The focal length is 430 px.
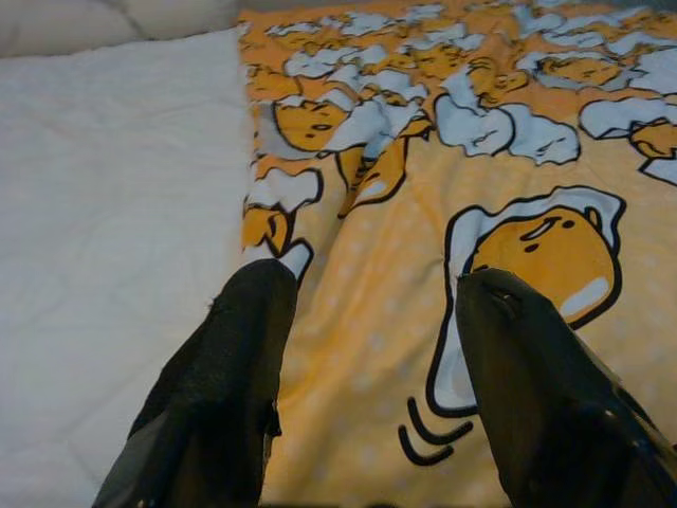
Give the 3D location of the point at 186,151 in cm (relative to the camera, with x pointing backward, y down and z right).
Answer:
(-56.6, -13.7, -20.1)

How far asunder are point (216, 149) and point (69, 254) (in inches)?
8.85

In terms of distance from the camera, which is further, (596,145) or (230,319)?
(596,145)

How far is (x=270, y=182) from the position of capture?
17.85 inches

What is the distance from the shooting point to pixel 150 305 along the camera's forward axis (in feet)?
1.153

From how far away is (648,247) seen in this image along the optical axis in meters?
0.319

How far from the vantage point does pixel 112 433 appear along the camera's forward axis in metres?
0.277

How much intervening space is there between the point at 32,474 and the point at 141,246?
20.5 centimetres

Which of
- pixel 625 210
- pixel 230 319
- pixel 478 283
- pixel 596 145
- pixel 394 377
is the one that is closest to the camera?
pixel 230 319

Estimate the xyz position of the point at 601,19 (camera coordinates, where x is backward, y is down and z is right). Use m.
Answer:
(-0.847, -0.470, 0.517)

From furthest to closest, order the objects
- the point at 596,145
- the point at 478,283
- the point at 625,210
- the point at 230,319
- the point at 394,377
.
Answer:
the point at 596,145
the point at 625,210
the point at 394,377
the point at 478,283
the point at 230,319

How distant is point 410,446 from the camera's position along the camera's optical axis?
0.259 metres

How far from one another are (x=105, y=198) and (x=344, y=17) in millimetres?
800

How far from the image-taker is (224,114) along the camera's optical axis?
2.140ft

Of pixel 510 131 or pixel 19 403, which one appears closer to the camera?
pixel 19 403

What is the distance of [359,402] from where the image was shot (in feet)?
0.871

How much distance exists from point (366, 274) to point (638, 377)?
0.603 feet

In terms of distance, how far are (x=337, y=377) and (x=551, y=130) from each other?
0.393 metres

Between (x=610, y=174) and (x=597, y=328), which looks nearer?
(x=597, y=328)

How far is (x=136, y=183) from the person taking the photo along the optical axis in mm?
510

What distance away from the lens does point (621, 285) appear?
0.291 meters

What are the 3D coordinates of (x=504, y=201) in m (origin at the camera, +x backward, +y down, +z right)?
(-0.385, -0.049, 0.146)

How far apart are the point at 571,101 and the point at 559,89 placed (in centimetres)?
4.7
